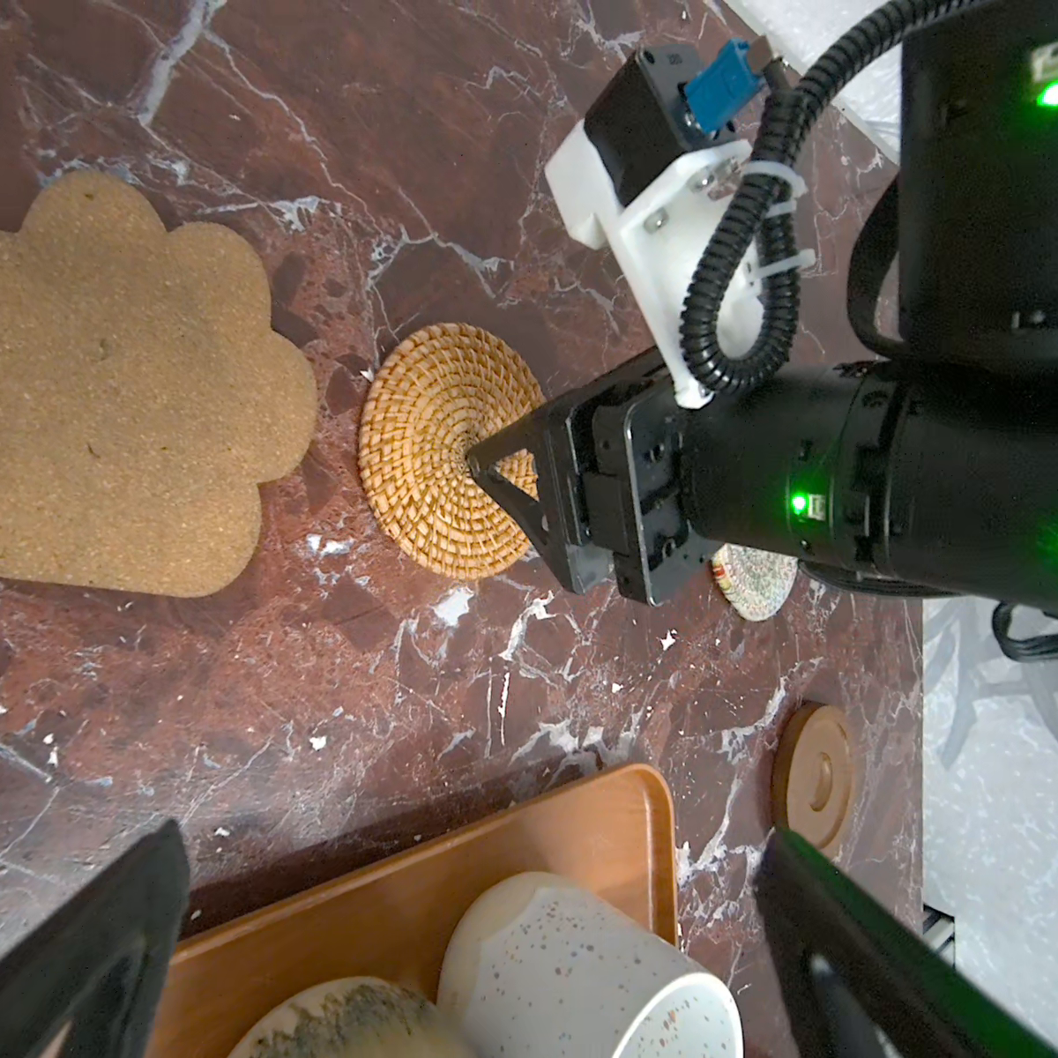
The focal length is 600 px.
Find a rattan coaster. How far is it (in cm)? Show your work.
Pixel: (451, 387)
Endpoints: (437, 572), (459, 324)
Apparent span = sqrt((459 - 437)**2 + (572 - 324)**2) = 249 px
Physical span ~ 10.3 cm
Distance from the camera = focal length * physical span / apparent span = 600 * 10.3 / 249 = 24.8 cm
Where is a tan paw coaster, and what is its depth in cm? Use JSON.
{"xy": [93, 343], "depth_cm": 18.5}
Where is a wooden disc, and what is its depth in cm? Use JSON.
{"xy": [816, 769], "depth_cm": 44.7}
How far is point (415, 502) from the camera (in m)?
0.251
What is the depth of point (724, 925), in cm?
39.0
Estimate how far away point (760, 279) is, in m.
0.167
